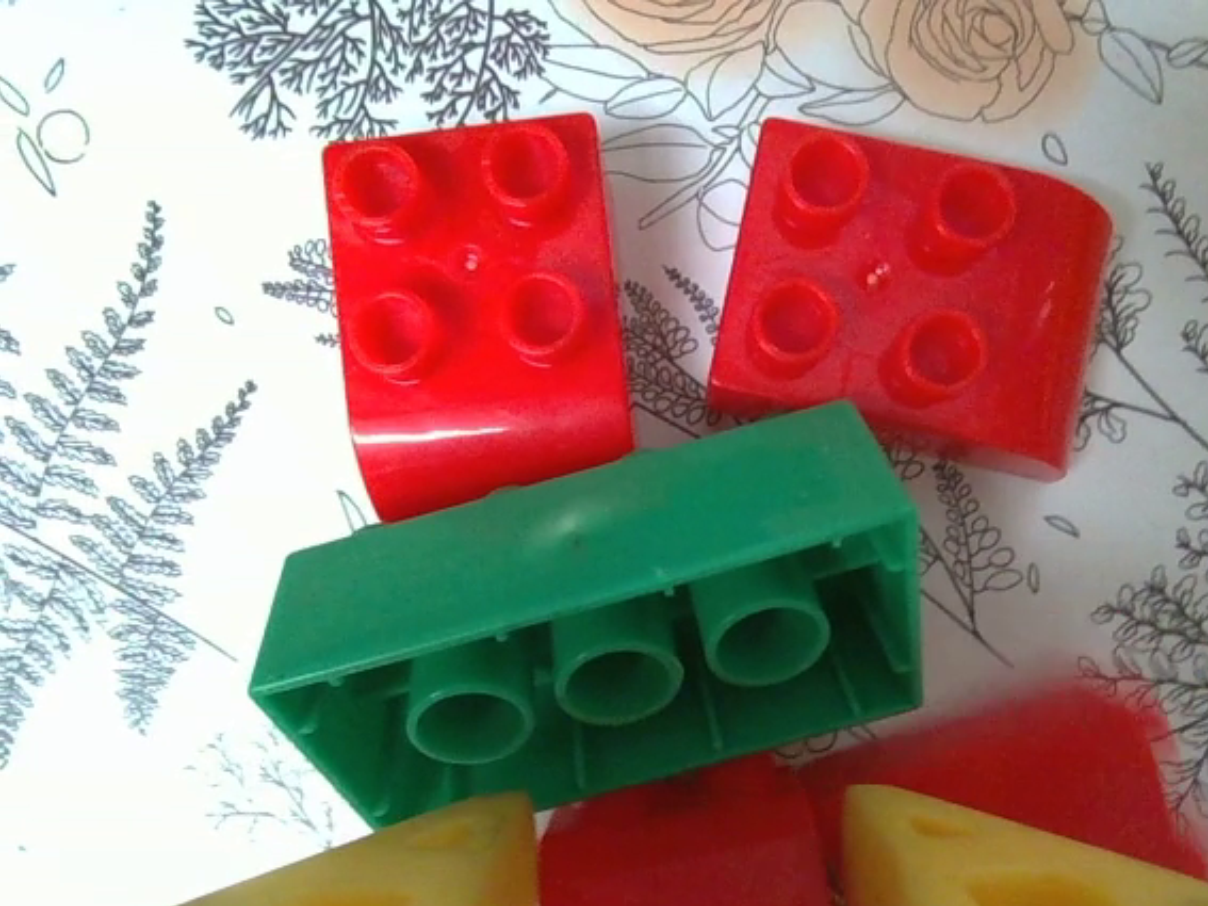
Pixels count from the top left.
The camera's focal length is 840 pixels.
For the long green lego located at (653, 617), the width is 4 cm.
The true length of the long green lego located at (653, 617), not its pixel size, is 6 cm.
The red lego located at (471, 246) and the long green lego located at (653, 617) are 5 cm apart.
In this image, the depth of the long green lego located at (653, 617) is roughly 8 cm.
